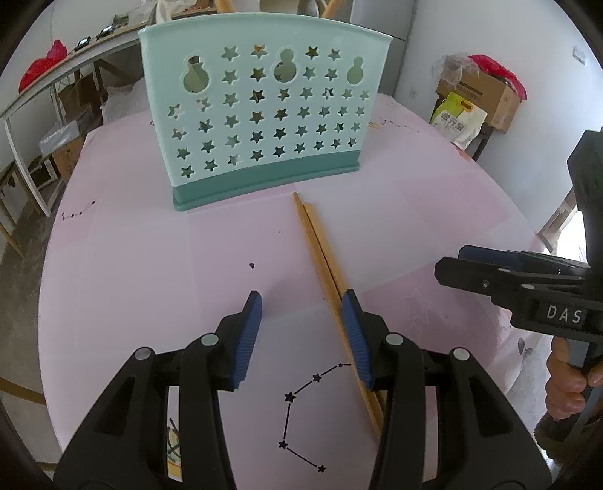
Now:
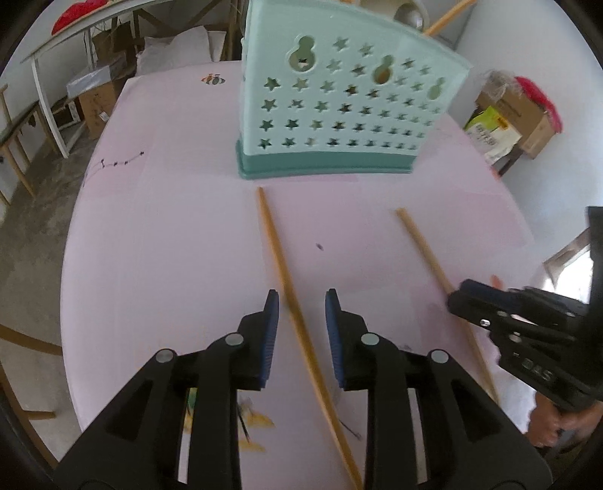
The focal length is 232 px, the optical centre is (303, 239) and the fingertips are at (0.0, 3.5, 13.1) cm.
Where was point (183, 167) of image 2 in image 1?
[128, 209]
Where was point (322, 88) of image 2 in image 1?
[225, 102]
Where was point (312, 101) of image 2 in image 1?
[219, 118]
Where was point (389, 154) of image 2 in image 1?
[326, 154]
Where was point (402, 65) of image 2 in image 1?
[305, 56]
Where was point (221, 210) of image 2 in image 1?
[158, 244]
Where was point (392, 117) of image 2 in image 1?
[314, 114]
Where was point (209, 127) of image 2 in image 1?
[153, 167]
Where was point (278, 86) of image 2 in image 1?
[181, 112]
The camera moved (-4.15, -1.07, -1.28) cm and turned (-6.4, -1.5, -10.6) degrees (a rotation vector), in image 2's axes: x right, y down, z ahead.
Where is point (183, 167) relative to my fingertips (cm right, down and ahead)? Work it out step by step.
In image 1: (128, 209)
Lens distortion: too large to triangulate
Depth by eye ≈ 17.7 cm
Right of the camera ≈ -10.5 cm
Down from the camera ≈ -6.3 cm
Offset = (right, down, depth) − fingertips = (-10.5, -6.3, 17.7) − (0.0, 3.5, 13.1) = (-10.5, -9.8, 4.6) cm
Between the fingers? no
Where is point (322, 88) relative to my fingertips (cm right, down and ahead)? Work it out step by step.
In image 1: (225, 102)
Lens distortion: too large to triangulate
Depth by eye ≈ 13.0 cm
Right of the camera ≈ 1.3 cm
Down from the camera ≈ -10.1 cm
Offset = (right, down, depth) − fingertips = (1.3, -10.1, 13.0) − (0.0, 3.5, 13.1) = (1.3, -13.6, -0.1) cm
Between the fingers? no
